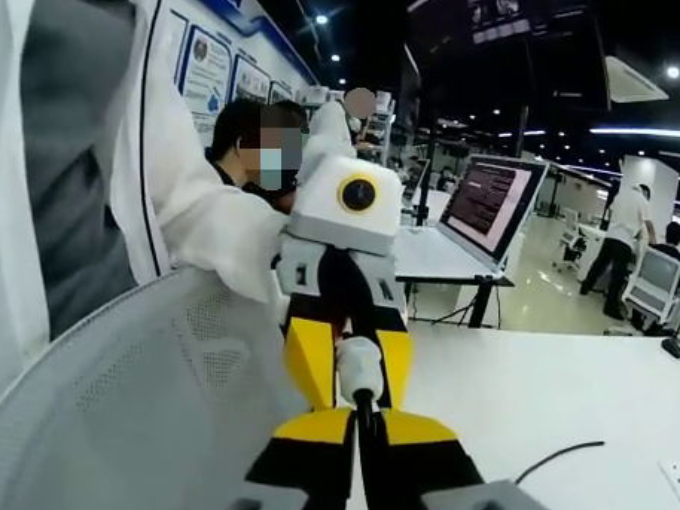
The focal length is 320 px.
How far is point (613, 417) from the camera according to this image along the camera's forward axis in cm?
34.4

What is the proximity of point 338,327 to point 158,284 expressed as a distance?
0.165 meters

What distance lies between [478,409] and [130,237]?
51.0 centimetres

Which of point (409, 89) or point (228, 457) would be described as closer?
point (228, 457)

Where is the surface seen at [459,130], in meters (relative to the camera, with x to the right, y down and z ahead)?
(1.761, -1.929, 4.248)

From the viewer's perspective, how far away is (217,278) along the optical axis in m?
0.301

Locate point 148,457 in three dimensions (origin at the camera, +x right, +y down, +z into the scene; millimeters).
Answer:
(-153, 150, 169)

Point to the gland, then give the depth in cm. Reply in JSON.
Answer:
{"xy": [359, 357], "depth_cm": 13.9}

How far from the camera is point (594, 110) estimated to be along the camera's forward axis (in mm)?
348

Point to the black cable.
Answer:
(365, 421)

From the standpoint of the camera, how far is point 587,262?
3193mm

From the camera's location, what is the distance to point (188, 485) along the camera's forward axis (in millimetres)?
190

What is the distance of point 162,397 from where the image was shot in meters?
0.206

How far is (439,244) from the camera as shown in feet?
2.388

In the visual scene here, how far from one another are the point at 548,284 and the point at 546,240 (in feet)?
4.676

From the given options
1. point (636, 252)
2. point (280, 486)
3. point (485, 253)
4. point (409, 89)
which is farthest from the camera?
point (636, 252)

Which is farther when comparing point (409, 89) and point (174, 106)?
point (409, 89)

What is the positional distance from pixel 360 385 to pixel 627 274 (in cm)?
374.1

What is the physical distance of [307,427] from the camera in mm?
90
